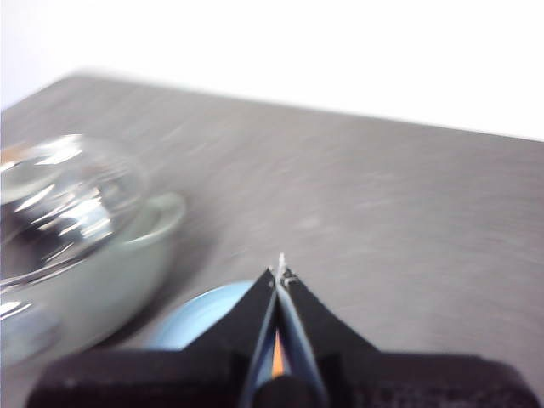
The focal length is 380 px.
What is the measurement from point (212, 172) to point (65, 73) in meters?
0.600

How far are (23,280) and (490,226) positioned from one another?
21.97 inches

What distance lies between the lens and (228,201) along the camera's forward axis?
0.601 metres

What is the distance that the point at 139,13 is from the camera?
84.0 centimetres

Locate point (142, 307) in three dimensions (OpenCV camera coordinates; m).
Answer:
(-0.163, 0.125, 0.461)

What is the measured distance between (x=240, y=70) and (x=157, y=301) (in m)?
0.559

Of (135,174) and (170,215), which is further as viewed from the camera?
(135,174)

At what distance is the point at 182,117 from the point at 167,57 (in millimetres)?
201

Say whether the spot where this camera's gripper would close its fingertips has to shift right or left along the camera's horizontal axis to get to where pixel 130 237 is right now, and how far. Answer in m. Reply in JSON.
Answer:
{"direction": "left", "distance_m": 0.149}

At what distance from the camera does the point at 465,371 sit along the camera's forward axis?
0.179 ft

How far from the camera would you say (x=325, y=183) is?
62.4 cm

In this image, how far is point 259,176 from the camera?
2.113ft

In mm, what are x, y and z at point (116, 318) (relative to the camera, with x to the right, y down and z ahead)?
(-170, 122, 406)

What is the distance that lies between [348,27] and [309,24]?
7.4cm

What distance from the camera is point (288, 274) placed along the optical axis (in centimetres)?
13.9

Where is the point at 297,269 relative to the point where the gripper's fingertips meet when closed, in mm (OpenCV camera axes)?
(25, 62, 364)

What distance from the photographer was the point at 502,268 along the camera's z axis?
487 mm

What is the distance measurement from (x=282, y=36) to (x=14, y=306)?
637 mm

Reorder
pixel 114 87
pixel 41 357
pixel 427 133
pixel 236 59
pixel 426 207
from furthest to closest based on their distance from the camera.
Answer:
1. pixel 114 87
2. pixel 236 59
3. pixel 427 133
4. pixel 426 207
5. pixel 41 357

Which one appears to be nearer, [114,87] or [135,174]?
[135,174]

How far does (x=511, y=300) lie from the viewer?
1.484ft

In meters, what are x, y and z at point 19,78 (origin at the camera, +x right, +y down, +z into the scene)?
(-0.752, -0.360, 1.112)

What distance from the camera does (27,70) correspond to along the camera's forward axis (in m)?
1.082

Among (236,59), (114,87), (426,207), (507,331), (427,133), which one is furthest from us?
(114,87)

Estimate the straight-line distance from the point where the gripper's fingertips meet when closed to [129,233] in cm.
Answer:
29.4

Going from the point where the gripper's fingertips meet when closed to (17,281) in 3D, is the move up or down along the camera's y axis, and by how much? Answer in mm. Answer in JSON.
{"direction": "down", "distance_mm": 40}
